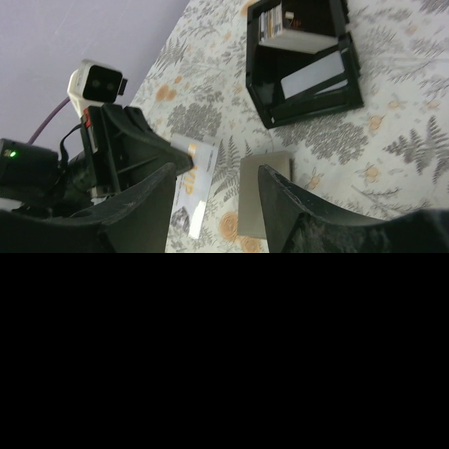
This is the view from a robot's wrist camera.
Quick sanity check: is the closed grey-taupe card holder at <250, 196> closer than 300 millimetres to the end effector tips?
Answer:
yes
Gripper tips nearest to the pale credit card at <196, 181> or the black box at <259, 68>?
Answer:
pale credit card
